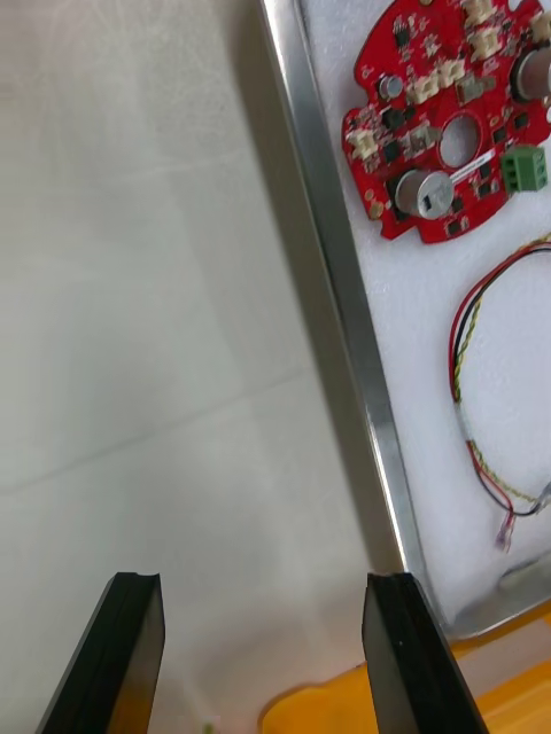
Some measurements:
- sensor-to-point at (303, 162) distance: 168 mm.
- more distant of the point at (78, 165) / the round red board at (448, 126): The round red board at (448, 126).
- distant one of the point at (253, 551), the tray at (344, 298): The point at (253, 551).
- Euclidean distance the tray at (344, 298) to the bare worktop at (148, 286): 79 mm.
